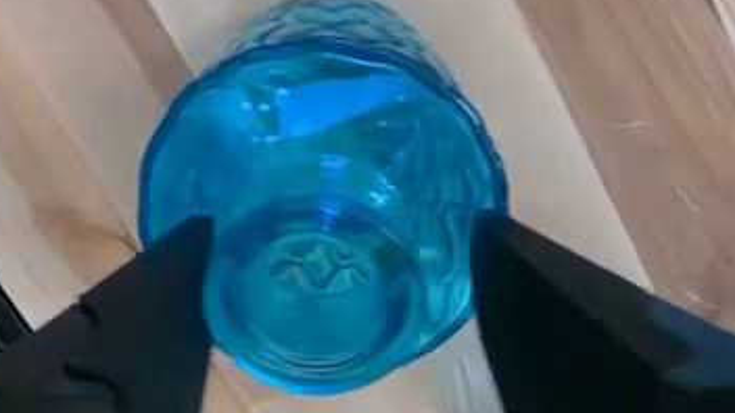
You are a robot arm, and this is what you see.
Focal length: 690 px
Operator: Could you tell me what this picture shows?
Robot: A blue, see-through glass vessel with a textured side is seen from above on a wooden surface, with two dark gripper fingers on either side of it.
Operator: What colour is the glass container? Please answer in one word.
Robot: Blue
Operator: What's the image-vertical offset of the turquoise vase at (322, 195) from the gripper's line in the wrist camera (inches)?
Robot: Offset is 0.4 inches up.
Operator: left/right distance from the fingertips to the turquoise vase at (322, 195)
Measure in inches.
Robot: My estimate is 0.2 inches to the left.
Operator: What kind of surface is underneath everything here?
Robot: It is a light brown wooden surface with visible grain and planks.
